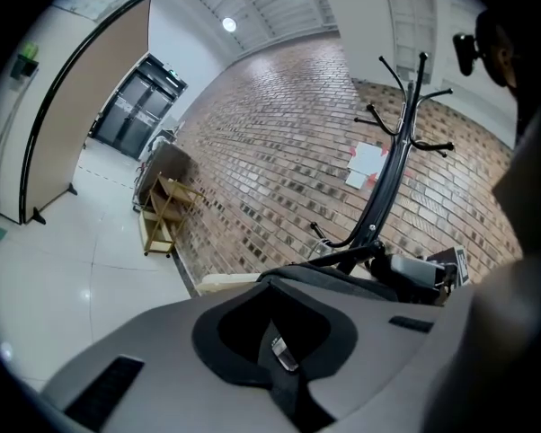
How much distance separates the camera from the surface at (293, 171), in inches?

approx. 34.5 in

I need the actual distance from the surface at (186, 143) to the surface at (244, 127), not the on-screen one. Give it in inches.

approx. 59.0 in

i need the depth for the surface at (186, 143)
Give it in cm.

approx. 203.5 cm

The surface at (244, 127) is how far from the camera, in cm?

approx. 128.5 cm

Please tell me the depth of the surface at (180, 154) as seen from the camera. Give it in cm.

approx. 140.7 cm

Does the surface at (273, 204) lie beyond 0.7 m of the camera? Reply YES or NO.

YES

